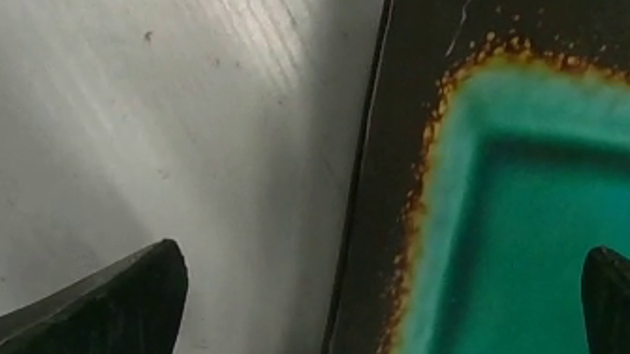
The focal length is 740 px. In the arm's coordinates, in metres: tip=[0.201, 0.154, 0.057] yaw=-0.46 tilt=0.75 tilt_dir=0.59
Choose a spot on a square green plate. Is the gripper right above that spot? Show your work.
Square green plate: at (518, 330)
Where the gripper would land: (312, 202)
Error right in the picture: about 0.058 m
Error up in the picture: about -0.044 m
Picture right, in the arm's axes = (cos(yaw), sin(yaw)) = (cos(-0.46), sin(-0.46)) = (0.896, -0.444)
Picture up, in the arm's axes = (-sin(yaw), cos(yaw)) = (0.444, 0.896)
Move = error right * picture right + error up * picture up = 0.058 * (0.896, -0.444) + (-0.044) * (0.444, 0.896) = (0.032, -0.065) m
New position = tip + move = (0.201, 0.154) + (0.032, -0.065) = (0.233, 0.089) m
Length of the move = sqrt(0.032^2 + (-0.065)^2) = 0.072 m
Lined up (within 0.02 m)? 0.072 >= 0.02, so no
